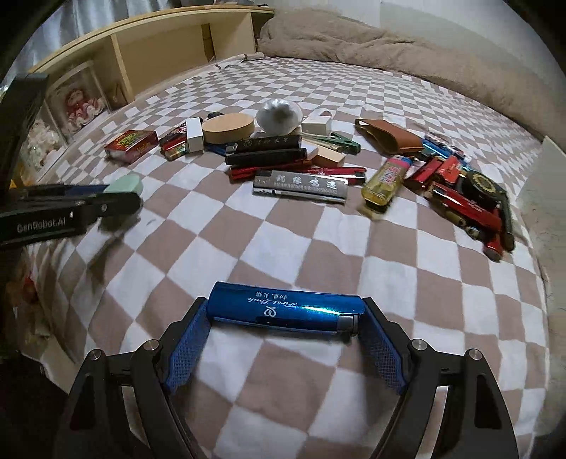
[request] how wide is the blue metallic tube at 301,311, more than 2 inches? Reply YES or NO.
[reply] NO
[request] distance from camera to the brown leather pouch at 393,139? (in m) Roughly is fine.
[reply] 0.20 meters
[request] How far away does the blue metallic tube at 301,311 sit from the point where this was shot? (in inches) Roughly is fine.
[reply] 4 inches
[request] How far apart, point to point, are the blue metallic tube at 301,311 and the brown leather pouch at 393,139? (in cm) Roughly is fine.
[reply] 20 centimeters
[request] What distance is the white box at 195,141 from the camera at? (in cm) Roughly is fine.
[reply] 21 centimeters
